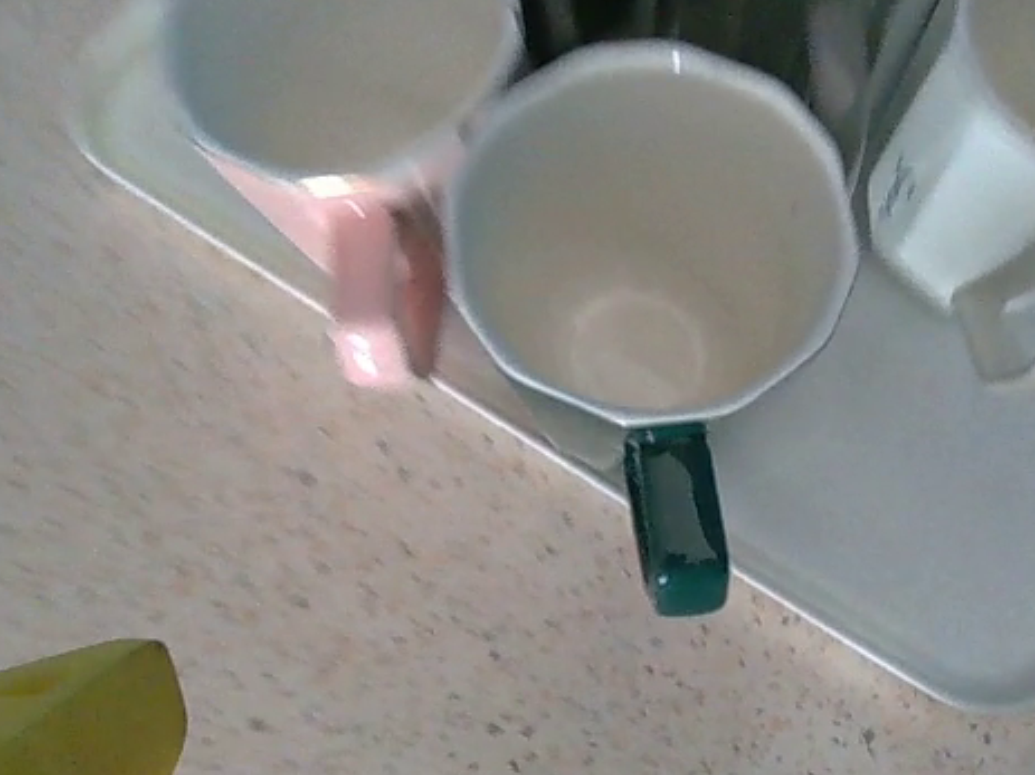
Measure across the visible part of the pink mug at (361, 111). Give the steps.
Actual size ≈ 7.3 cm
Endpoints: (241, 191), (517, 9)
Size in pixels = √((517 − 241)² + (191 − 9)²) = 331 px
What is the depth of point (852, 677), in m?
0.261
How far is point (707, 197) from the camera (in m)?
0.215
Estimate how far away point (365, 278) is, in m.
0.188
